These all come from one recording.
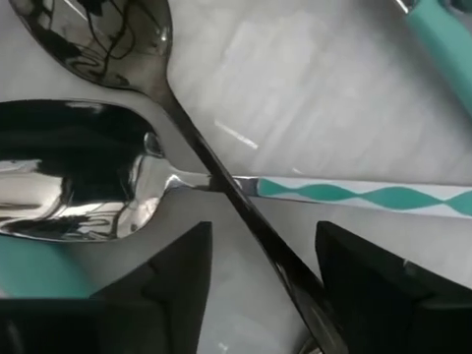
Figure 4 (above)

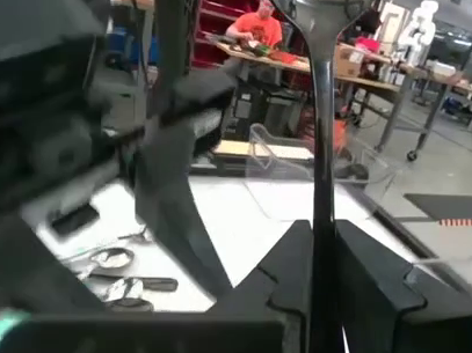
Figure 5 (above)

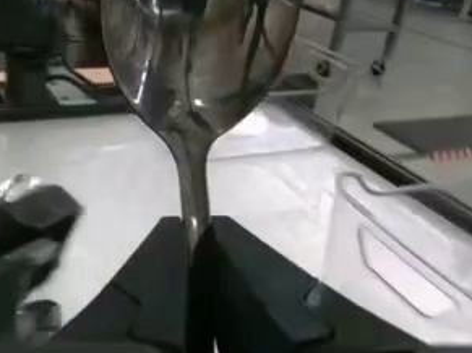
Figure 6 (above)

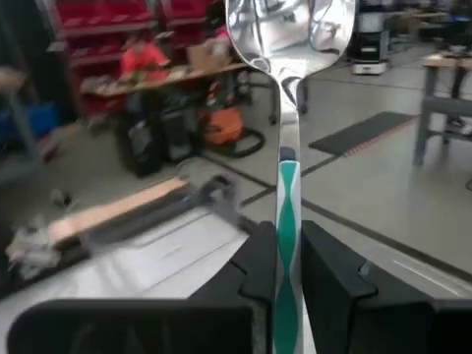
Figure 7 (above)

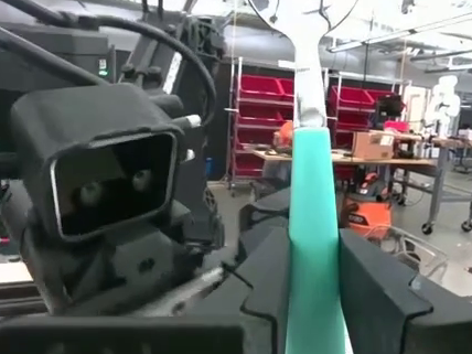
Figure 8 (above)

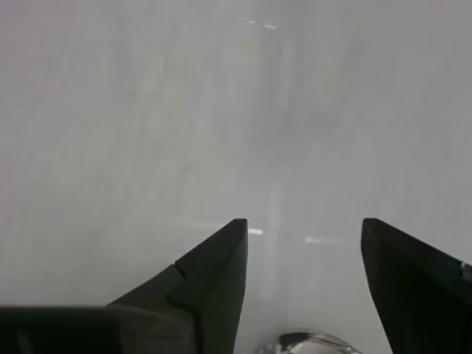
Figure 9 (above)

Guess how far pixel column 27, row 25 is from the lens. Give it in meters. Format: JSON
{"answer_m": 0.219}
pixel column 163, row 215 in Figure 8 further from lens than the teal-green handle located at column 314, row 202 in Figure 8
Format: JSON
{"answer": true}
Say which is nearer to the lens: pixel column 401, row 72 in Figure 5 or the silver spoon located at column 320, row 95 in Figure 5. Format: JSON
{"answer": "silver spoon located at column 320, row 95 in Figure 5"}
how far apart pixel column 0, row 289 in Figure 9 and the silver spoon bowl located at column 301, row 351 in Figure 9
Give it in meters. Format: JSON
{"answer_m": 0.147}
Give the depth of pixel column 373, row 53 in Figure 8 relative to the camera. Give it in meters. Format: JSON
{"answer_m": 5.099}
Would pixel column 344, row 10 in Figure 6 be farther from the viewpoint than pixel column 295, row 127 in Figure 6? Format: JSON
{"answer": true}
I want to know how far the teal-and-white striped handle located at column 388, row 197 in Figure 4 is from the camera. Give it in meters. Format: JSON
{"answer_m": 0.112}
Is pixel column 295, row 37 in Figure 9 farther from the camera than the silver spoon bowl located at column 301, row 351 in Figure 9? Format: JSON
{"answer": true}
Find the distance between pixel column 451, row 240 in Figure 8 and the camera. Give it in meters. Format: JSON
{"answer_m": 3.184}
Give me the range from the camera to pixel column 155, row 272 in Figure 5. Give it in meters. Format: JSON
{"answer_m": 0.449}
